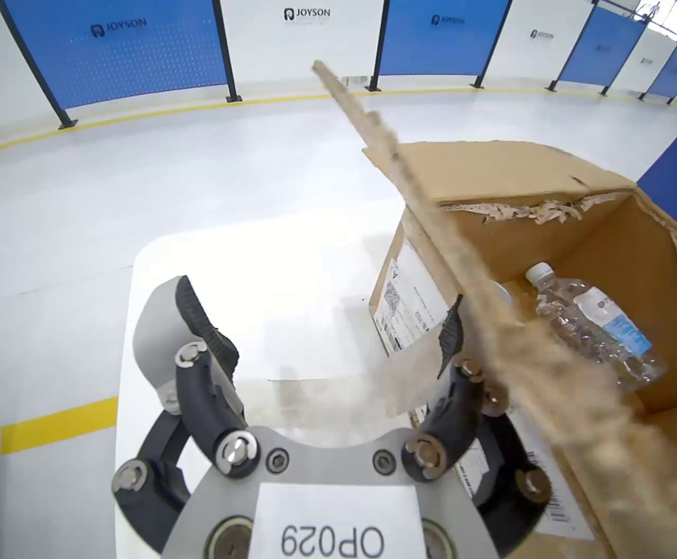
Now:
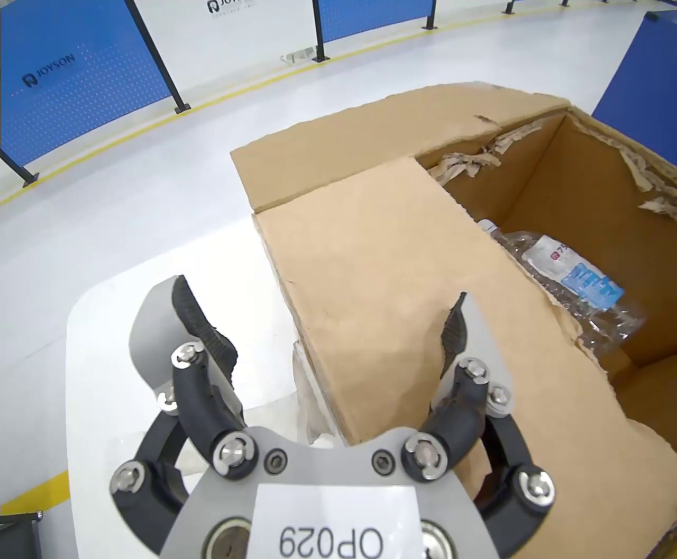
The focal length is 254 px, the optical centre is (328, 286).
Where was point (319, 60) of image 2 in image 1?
[371, 89]
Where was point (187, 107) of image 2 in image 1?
[238, 98]
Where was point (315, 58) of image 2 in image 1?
[367, 87]
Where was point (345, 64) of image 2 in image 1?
[395, 99]
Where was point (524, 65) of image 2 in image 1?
[557, 141]
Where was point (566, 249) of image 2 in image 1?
[610, 301]
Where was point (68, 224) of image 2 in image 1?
[98, 175]
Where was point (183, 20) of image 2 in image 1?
[257, 19]
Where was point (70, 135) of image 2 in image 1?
[119, 93]
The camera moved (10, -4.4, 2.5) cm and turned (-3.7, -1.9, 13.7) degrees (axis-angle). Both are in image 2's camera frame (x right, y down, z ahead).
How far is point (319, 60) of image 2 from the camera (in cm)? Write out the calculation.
In image 1: (371, 89)
Lens distortion: too large to triangulate
Estimated depth ≈ 244.3 cm
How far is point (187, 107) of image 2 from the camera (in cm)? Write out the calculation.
In image 1: (238, 98)
Lens distortion: too large to triangulate
Estimated depth ≈ 215.1 cm
